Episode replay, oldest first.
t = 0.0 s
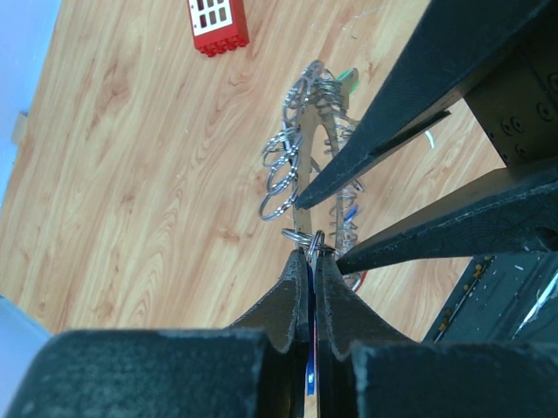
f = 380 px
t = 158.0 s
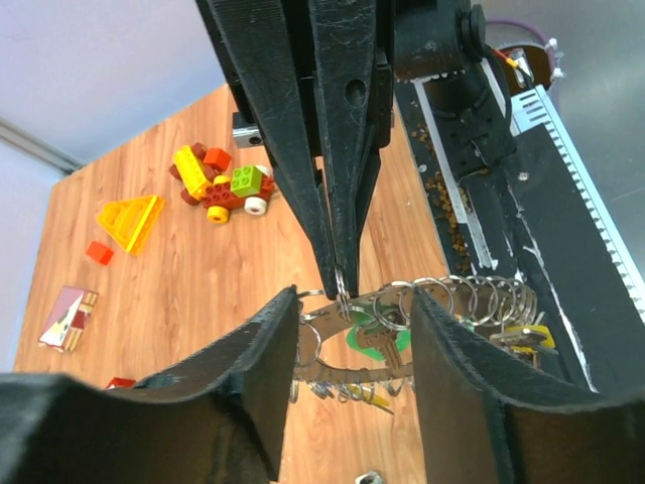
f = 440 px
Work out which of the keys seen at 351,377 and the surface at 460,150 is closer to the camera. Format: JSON {"result": "keys seen at 351,377"}
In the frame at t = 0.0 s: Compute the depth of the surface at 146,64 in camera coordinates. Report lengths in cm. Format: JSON {"result_cm": 56.5}
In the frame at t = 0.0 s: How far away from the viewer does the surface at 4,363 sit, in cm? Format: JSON {"result_cm": 66.1}
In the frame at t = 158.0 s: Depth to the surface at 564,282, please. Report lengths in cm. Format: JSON {"result_cm": 36.1}
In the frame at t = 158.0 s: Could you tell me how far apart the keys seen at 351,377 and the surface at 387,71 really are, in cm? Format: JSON {"result_cm": 12.6}
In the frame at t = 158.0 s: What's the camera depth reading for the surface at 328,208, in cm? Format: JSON {"result_cm": 17.1}
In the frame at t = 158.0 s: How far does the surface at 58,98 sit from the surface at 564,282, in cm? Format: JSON {"result_cm": 86.4}
